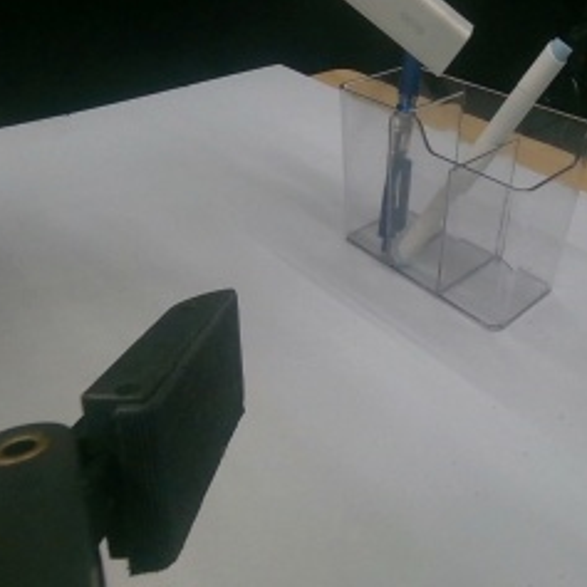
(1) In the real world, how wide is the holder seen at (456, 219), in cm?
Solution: Approx. 13.2 cm.
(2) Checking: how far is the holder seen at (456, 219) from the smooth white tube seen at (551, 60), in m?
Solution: Approx. 0.088 m.
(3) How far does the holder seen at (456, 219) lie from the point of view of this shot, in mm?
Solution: Approx. 274 mm.
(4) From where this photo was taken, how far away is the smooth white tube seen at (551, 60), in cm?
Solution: Approx. 25.9 cm.
